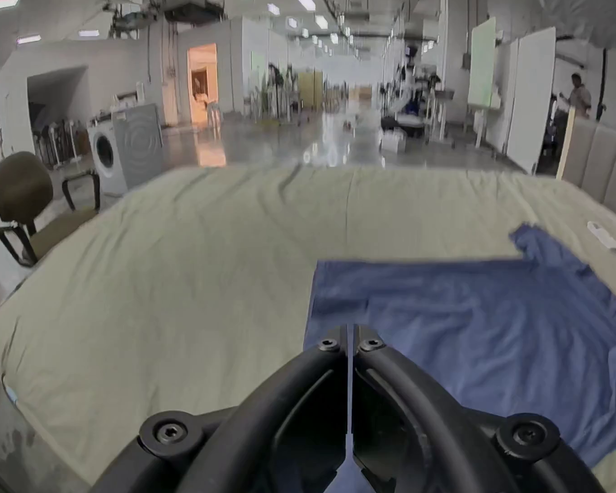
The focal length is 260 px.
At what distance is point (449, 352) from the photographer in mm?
308

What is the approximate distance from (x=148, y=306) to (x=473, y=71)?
494.9cm

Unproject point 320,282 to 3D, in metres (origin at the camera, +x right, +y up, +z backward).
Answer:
(0.021, -0.062, -0.449)

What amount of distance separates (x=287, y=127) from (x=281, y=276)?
4902 millimetres

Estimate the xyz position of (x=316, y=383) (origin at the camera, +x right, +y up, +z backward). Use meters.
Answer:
(0.001, -0.045, -0.078)

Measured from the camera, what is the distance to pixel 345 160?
2804 millimetres

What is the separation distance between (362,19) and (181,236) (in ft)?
25.857

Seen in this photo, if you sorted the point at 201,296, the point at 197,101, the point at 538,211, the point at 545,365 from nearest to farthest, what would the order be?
1. the point at 545,365
2. the point at 201,296
3. the point at 538,211
4. the point at 197,101

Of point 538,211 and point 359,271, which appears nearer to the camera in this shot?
point 359,271

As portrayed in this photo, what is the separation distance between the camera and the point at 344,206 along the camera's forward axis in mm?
697

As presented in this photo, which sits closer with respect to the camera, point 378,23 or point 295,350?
point 295,350

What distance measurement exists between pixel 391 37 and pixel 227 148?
217.26 inches

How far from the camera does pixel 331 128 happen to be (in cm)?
447.3

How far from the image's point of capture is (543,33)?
3.988 feet

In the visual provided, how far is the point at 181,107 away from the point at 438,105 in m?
6.847

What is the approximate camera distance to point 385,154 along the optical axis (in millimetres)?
2894

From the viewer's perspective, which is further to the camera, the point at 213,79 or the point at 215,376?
the point at 213,79

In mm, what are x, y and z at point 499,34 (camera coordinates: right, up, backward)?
(2885, 3293, -2254)

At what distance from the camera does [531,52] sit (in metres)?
1.557

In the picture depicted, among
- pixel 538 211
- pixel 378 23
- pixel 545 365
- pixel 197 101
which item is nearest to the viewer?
pixel 545 365

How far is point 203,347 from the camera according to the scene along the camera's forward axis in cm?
35.3

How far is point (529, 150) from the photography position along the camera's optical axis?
6.708 feet

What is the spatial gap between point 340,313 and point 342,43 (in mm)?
7604
